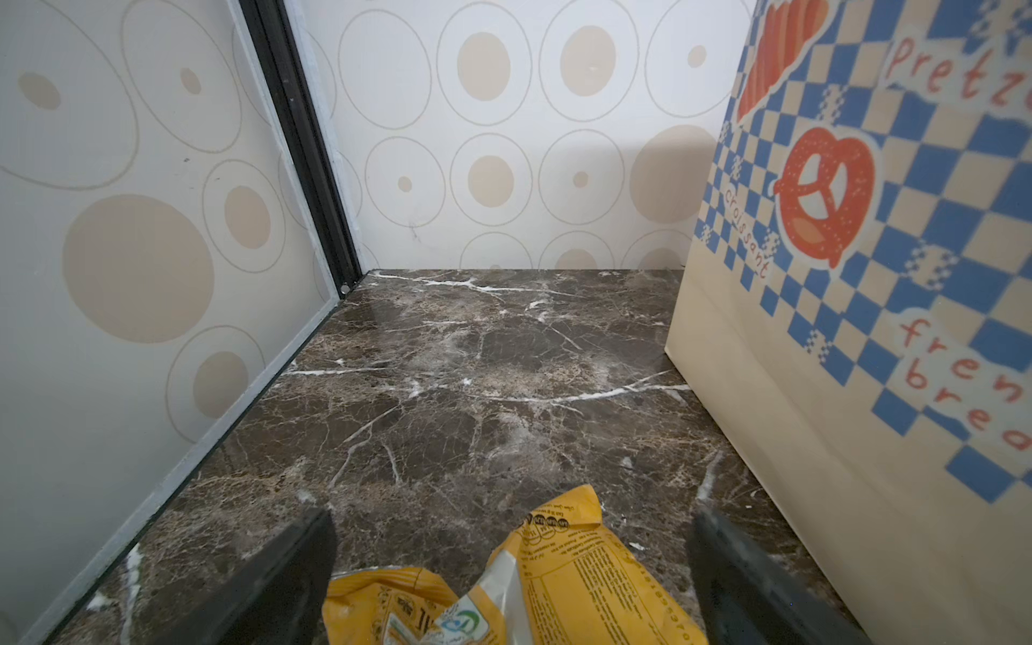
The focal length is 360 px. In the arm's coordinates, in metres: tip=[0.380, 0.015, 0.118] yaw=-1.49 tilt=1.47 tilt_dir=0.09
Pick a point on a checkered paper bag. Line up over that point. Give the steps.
Checkered paper bag: at (851, 341)
Going straight down, the gripper lands at: (520, 627)
Offset right in the image ≈ 0.140 m
Offset up in the image ≈ 0.067 m
Image right, in the arm's axes = (cos(yaw), sin(yaw)) = (cos(-1.49), sin(-1.49)) = (0.081, -0.997)
Image up, in the arm's axes = (-sin(yaw), cos(yaw)) = (0.997, 0.081)
Move = offset right * image right + offset up * image up = 0.140 * (0.081, -0.997) + 0.067 * (0.997, 0.081) = (0.078, -0.134) m
Goal = tip + move = (0.380, 0.015) + (0.078, -0.134) = (0.458, -0.119) m
Distance to move = sqrt(0.078^2 + (-0.134)^2) = 0.155 m
Lined up before the move (within 0.02 m)? 0.155 >= 0.02, so no
